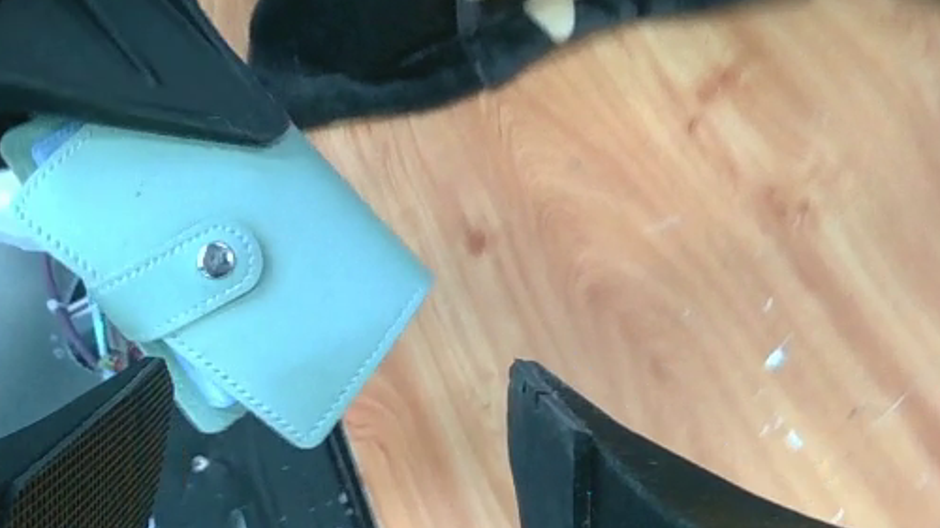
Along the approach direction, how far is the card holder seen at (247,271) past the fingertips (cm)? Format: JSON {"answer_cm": 5.8}
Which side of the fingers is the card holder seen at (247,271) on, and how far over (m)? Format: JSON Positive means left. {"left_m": 0.027}
